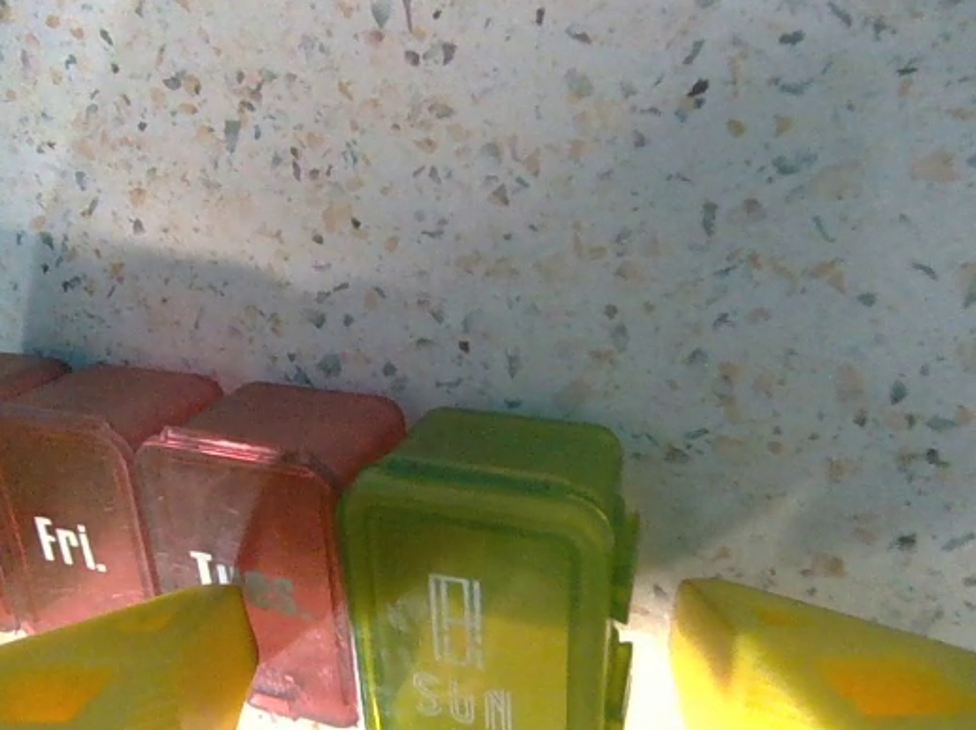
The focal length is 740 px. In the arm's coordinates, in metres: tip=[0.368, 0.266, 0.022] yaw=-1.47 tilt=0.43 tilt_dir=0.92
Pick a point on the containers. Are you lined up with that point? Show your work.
Containers: pixel (246, 527)
Going straight down, the gripper lands at: (457, 617)
Gap right in the image: about -0.025 m
Gap up in the image: about 0.012 m
Image right, in the arm's axes = (cos(yaw), sin(yaw)) = (cos(-1.47), sin(-1.47)) = (0.101, -0.995)
Image up, in the arm's axes = (-sin(yaw), cos(yaw)) = (0.995, 0.101)
Move = gap right * image right + gap up * image up = -0.025 * (0.101, -0.995) + 0.012 * (0.995, 0.101) = (0.009, 0.026) m
New position = tip + move = (0.368, 0.266) + (0.009, 0.026) = (0.377, 0.292) m
Length of the move = sqrt(0.009^2 + 0.026^2) = 0.028 m
Lined up (within 0.02 m)? 0.028 >= 0.02, so no
